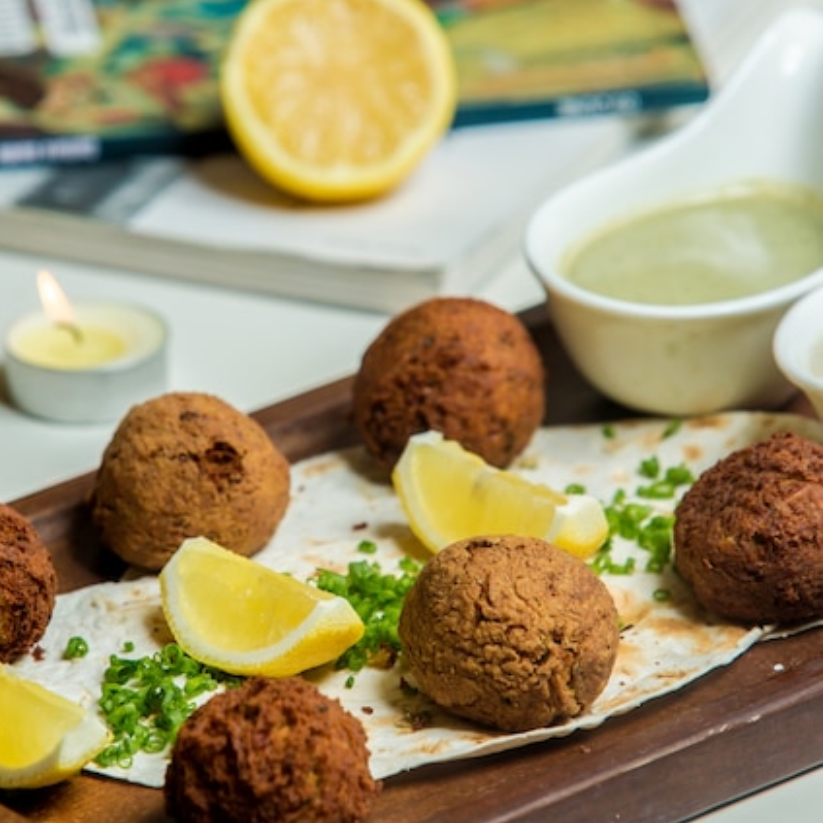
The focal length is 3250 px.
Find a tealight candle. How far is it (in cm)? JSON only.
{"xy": [84, 358], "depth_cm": 80.2}
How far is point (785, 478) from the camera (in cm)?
67.8
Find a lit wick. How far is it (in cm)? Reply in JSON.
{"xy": [57, 303], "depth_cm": 79.6}
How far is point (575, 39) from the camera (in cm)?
93.5
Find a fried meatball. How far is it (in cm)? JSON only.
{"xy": [509, 631], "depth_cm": 64.7}
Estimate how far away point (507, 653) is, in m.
0.65
